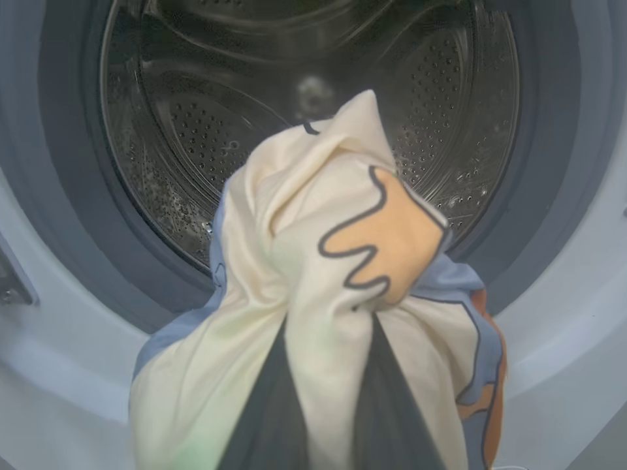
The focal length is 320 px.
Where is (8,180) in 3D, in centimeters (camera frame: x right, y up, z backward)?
(-15.6, 2.8, -16.9)

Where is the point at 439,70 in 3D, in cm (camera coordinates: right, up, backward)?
(19.1, 25.1, -47.3)

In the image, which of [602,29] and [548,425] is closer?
[602,29]

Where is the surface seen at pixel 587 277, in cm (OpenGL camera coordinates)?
(20.2, -3.2, -22.3)

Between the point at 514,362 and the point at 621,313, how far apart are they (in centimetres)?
8.9

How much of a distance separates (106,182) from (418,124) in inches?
17.72

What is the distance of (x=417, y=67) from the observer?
46.7 cm

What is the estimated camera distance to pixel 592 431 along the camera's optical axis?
0.312 meters

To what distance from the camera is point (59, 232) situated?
0.187m

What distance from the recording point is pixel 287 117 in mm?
482

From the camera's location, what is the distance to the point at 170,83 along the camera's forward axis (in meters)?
0.462

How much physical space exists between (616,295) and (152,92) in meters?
0.575

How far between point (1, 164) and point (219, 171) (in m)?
0.379

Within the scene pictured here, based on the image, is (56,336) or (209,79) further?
(209,79)

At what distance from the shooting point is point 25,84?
14.7 centimetres

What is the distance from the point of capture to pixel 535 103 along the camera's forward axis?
19.5 cm

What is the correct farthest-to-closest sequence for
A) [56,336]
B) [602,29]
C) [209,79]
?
[209,79] → [56,336] → [602,29]

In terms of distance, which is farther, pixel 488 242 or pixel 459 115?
pixel 459 115

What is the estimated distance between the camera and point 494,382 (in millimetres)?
126

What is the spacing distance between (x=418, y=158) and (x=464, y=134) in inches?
3.24

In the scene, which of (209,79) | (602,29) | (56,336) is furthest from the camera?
(209,79)

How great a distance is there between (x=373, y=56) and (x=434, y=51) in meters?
0.094

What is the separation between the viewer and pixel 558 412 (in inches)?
11.19
